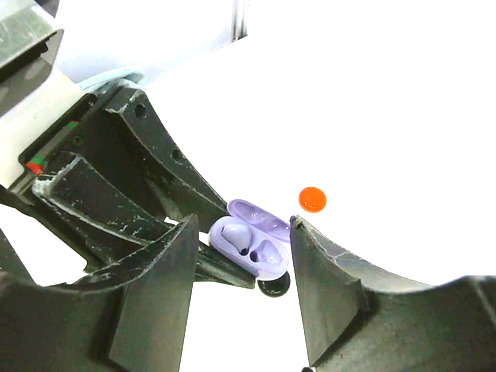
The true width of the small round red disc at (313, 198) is 5 centimetres.
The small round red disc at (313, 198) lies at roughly 52 centimetres from the camera.
